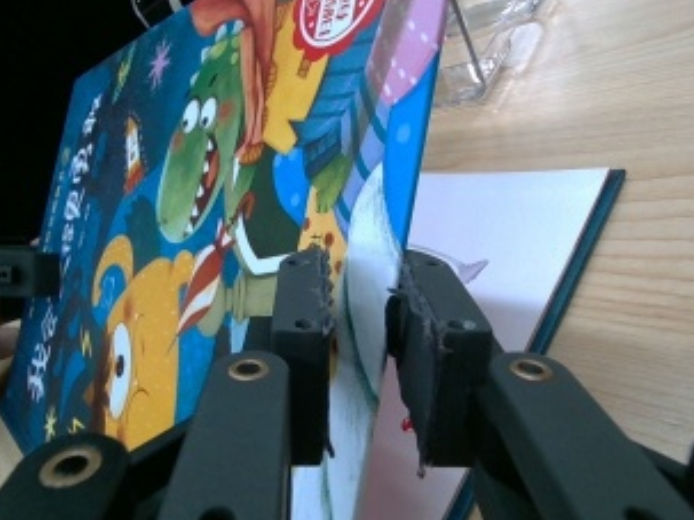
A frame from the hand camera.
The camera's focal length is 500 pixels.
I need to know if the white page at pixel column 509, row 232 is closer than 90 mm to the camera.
No.
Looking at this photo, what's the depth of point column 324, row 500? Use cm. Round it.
9 cm or so.
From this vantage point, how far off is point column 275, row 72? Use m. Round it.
Depth: 0.15 m.
